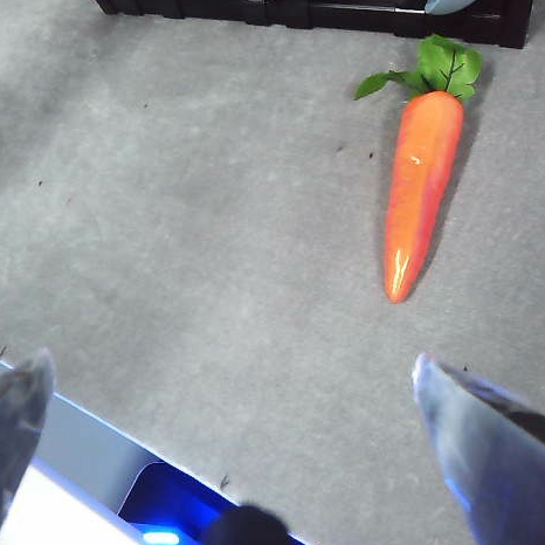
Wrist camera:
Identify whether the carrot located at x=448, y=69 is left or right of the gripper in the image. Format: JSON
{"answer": "right"}
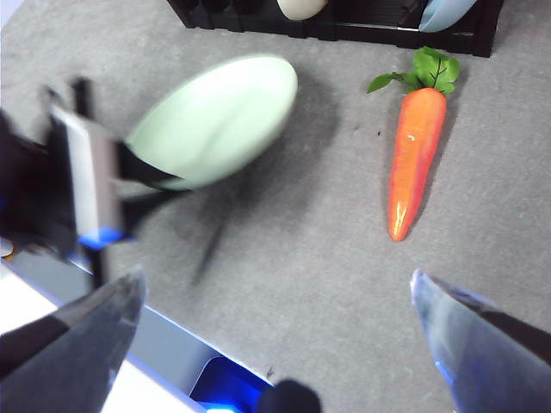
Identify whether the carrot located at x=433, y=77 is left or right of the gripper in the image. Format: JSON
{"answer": "right"}
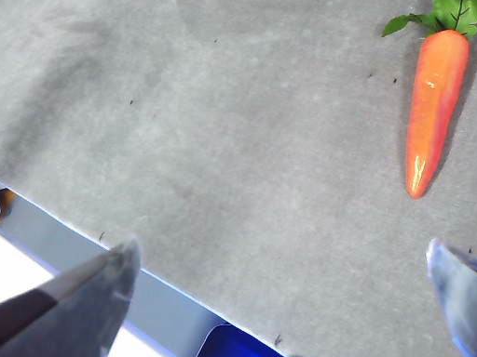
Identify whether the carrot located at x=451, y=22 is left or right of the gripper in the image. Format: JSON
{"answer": "right"}
